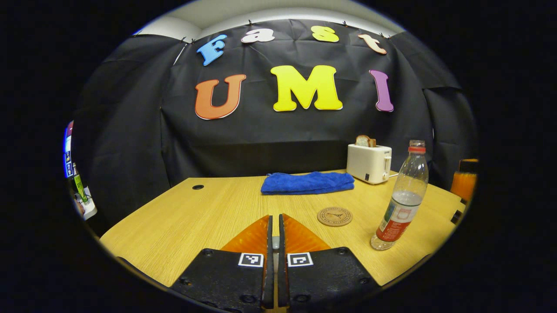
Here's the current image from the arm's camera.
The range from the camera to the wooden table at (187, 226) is 246 mm.
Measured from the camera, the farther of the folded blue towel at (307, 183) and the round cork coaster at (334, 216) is the folded blue towel.
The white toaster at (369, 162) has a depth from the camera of 431 mm.
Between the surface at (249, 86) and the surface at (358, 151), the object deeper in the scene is the surface at (249, 86).
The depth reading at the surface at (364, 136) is 492 mm.
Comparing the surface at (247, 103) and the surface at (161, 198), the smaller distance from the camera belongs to the surface at (161, 198).
